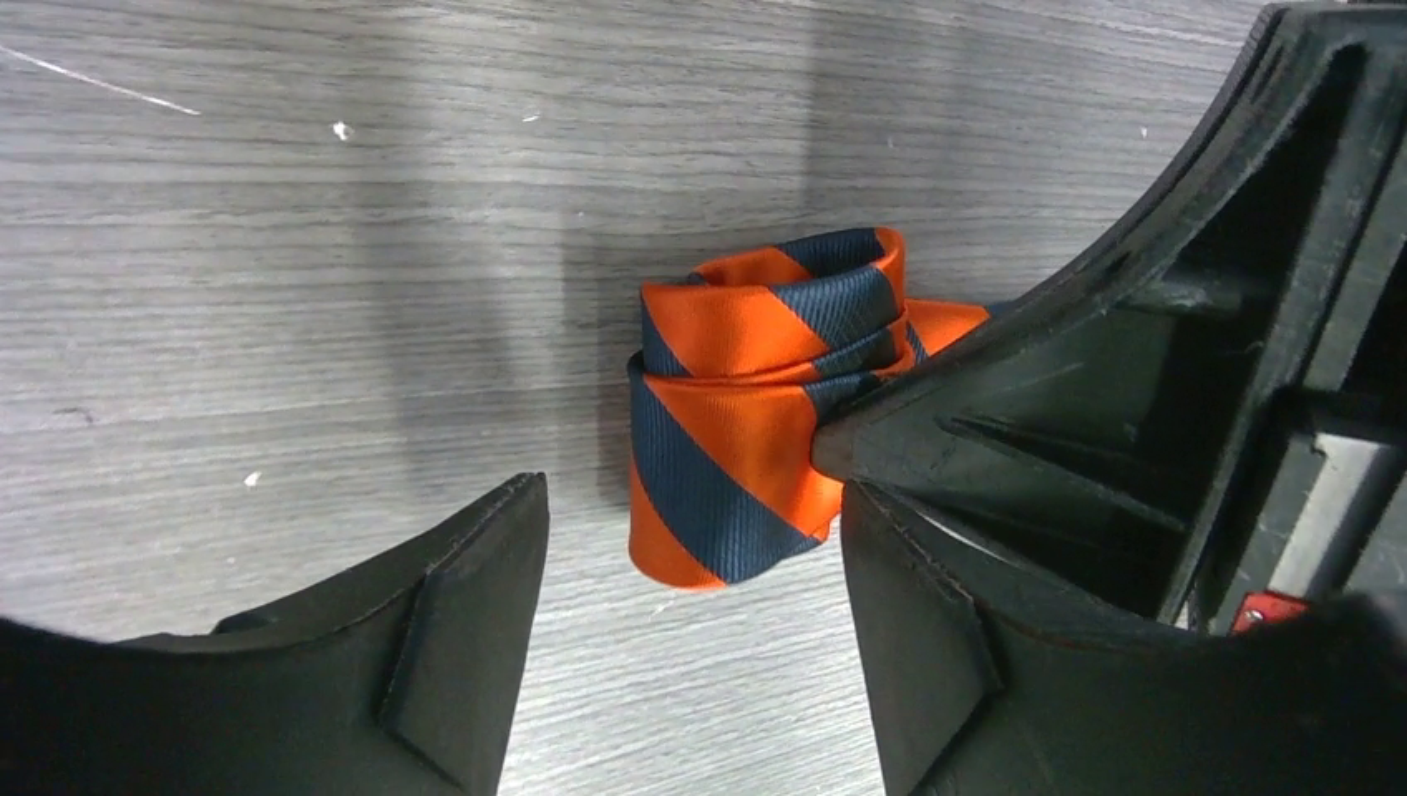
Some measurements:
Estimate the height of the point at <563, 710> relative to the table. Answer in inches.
0.0
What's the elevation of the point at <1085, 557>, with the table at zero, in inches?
3.1
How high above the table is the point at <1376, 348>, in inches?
4.3
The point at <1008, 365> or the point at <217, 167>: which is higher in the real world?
point at <1008, 365>
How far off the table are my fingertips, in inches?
1.4
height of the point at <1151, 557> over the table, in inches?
3.5
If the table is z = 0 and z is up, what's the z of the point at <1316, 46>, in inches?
4.1
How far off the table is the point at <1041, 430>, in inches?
2.7
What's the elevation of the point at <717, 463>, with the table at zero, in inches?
1.4
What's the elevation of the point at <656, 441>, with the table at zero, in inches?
1.1
